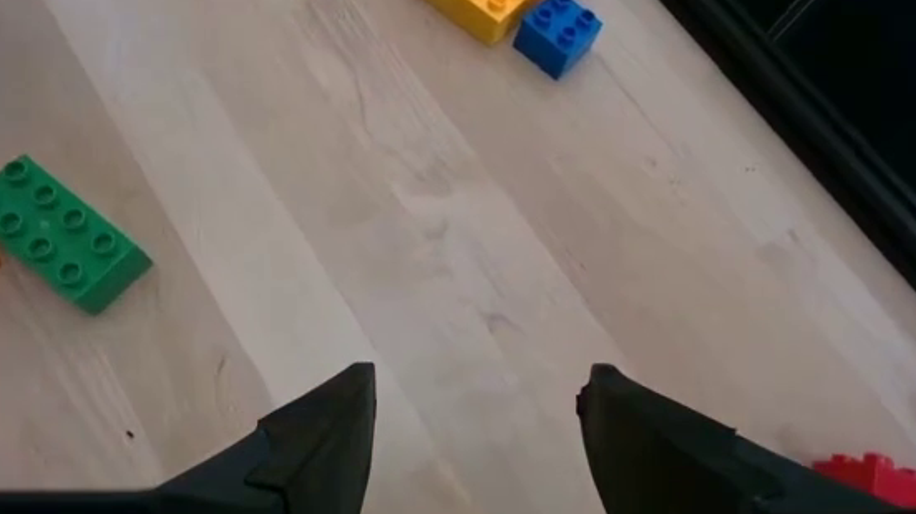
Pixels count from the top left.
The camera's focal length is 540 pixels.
- How far must the end effector move forward until its tips are level with the green block near (25, 209)?
1: 20.0 centimetres 2: 6.5 centimetres 3: 11.4 centimetres 4: 35.0 centimetres
- 3
- How far must the end effector move forward until its tips are level with the blue block near (560, 27)?
1: 10.6 centimetres 2: 21.1 centimetres 3: 5.3 centimetres 4: 2.7 centimetres
- 2
- does the tool need to go right to center on the blue block near (560, 27)
1: Yes 2: No
- 1
- Gripper needs to face the green block near (25, 209). What's the shift across and up/down?
1: left 17.1 centimetres, up 1.2 centimetres 2: right 17.1 centimetres, up 1.2 centimetres
- 1
